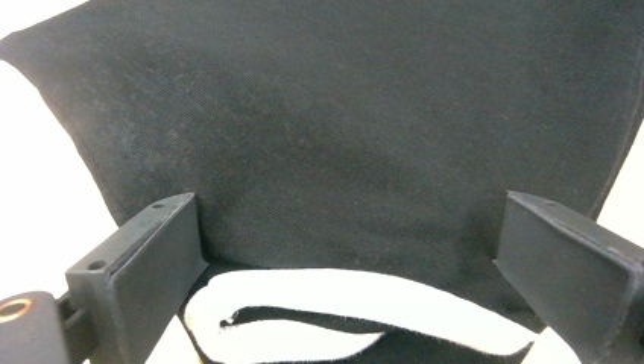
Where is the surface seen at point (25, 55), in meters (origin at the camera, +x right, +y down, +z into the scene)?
(-0.113, -0.048, 0.124)

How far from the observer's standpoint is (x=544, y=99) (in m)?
0.15

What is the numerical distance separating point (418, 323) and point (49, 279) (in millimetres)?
120

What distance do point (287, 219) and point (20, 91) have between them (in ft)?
0.45

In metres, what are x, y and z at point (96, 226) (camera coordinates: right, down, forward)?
(-0.068, 0.013, 0.098)

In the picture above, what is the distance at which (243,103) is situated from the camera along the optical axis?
0.388ft

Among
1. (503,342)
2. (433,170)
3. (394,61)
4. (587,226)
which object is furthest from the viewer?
(394,61)

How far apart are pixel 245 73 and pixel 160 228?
7.1 cm

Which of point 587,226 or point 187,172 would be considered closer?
point 587,226

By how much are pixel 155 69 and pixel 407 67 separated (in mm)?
106

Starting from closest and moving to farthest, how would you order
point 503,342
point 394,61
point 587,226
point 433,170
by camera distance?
point 587,226, point 503,342, point 433,170, point 394,61

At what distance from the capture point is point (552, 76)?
0.517 ft

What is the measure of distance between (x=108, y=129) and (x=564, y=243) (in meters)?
0.13

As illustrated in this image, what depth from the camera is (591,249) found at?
0.211 ft

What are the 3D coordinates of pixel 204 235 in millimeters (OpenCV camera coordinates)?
(-36, 16, 101)

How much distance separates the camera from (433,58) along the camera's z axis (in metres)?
0.16

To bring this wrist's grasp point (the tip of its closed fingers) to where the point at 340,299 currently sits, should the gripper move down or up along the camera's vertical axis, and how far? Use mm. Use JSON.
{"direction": "down", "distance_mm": 26}

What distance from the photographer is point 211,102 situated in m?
0.12

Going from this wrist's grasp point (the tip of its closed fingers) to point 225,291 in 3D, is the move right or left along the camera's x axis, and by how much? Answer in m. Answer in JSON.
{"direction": "left", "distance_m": 0.037}

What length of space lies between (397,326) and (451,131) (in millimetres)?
79

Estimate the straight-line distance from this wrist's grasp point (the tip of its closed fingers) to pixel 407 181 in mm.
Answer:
21

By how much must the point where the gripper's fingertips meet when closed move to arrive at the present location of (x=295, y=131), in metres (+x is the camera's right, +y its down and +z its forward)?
(-0.019, -0.026, 0.003)

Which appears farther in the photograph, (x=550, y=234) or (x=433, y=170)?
(x=433, y=170)

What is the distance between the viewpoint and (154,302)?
7.1 cm

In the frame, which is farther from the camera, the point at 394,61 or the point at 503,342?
the point at 394,61

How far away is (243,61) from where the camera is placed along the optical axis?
0.13 metres

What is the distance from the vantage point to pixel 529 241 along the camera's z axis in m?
0.08
